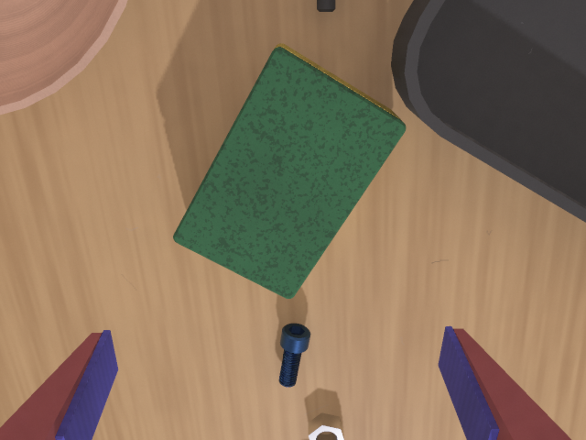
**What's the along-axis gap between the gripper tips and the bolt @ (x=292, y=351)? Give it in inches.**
4.4

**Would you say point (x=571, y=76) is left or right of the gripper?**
right

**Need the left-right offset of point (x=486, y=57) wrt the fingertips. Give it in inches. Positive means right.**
3.6

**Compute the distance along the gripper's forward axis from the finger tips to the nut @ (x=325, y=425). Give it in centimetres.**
11.1

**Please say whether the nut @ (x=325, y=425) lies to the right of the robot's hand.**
yep

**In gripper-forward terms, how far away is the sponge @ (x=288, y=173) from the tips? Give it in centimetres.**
10.7

